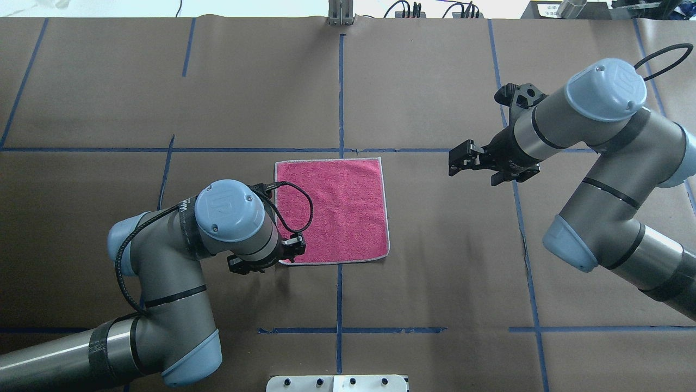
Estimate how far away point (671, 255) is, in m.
0.470
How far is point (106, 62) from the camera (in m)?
0.978
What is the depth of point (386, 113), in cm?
93.4
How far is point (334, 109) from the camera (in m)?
0.937
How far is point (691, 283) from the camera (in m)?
0.458
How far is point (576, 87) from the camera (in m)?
0.459
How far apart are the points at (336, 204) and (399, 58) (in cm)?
43.2
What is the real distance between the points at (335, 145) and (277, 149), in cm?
13.9
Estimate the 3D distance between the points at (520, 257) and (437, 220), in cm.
18.9
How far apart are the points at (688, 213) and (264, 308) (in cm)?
95.6
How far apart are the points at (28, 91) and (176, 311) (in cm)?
84.8
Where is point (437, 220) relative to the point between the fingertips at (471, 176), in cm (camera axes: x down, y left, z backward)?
9.2, 4.0, -10.3
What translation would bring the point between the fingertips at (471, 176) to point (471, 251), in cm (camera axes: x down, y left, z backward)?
15.7, -2.6, -8.1
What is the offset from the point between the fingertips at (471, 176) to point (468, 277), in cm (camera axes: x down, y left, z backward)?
20.7, -1.4, -5.9
